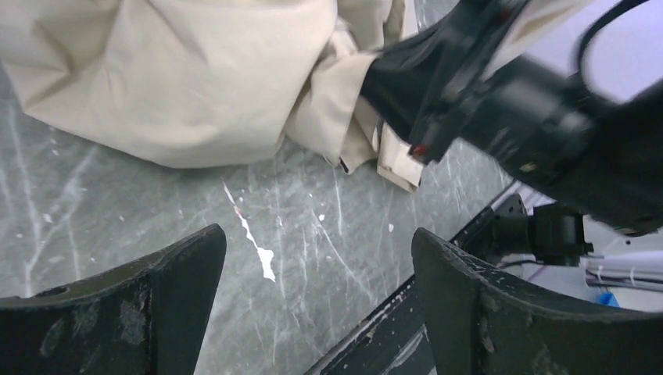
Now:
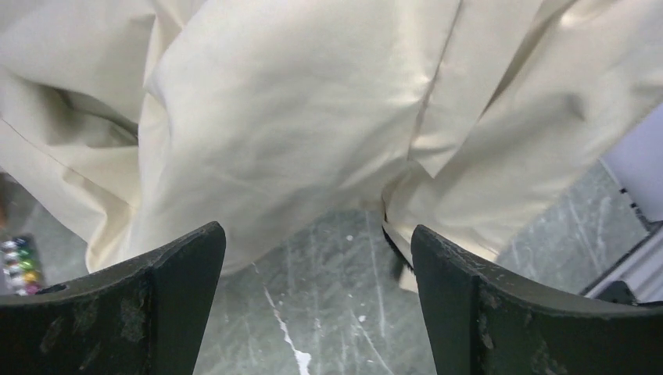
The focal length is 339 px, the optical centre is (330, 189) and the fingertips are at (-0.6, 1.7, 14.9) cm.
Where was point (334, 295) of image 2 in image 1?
[295, 193]
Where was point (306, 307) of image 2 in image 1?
[268, 204]
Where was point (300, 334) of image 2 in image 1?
[262, 232]
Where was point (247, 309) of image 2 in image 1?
[204, 205]
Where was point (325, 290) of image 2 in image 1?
[286, 188]
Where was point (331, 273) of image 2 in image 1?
[293, 172]
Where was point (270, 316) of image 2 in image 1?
[230, 213]
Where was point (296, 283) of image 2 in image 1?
[257, 179]
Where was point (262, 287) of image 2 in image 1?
[220, 182]
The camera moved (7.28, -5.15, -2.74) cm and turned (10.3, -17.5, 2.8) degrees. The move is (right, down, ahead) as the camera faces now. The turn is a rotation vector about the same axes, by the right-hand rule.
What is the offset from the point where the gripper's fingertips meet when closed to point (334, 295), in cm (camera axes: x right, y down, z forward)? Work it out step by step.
Same point in image 1: (295, 193)
Lens distortion: small
Without the rotation = (295, 193) rotated by (-10.3, 17.5, -2.8) degrees = (402, 255)
Parallax in x = 402 − 334 = 68 px
Pixels from centre = 402 − 330 = 72 px
Depth = (focal length × move right − pixels from centre × move ahead) ÷ parallax = (339 × 7.28 − 72 × (-2.74)) ÷ 68 = (2467.92 − (-197.28)) ÷ 68 = 2665.2 ÷ 68 = 39.2 cm
Right of the camera = (x − centre x) × depth ÷ focal length = (334 − 330) × 39.2 ÷ 339 = 0.5 cm
Down from the camera = (y − centre y) × depth ÷ focal length = (295 − 189) × 39.2 ÷ 339 = 12.3 cm
From the fingertips = (right, down, depth) − fingertips = (0.5, 12.3, 39.2) − (-0.6, 1.7, 14.9) = (1.1, 10.6, 24.3) cm
Between the fingers? no
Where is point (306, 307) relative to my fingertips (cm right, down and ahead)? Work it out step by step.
Same point in image 1: (268, 204)
Lens distortion: small
Without the rotation = (268, 204) rotated by (-10.3, 17.5, -2.8) degrees = (375, 267)
Parallax in x = 375 − 306 = 69 px
Pixels from centre = 375 − 330 = 45 px
Depth = (focal length × move right − pixels from centre × move ahead) ÷ parallax = (339 × 7.28 − 45 × (-2.74)) ÷ 69 = (2467.92 − (-123.3)) ÷ 69 = 2591.22 ÷ 69 = 37.6 cm
Right of the camera = (x − centre x) × depth ÷ focal length = (306 − 330) × 37.6 ÷ 339 = -2.7 cm
Down from the camera = (y − centre y) × depth ÷ focal length = (307 − 189) × 37.6 ÷ 339 = 13.1 cm
From the fingertips = (right, down, depth) − fingertips = (-2.7, 13.1, 37.6) − (-0.6, 1.7, 14.9) = (-2.1, 11.4, 22.7) cm
Between the fingers? no
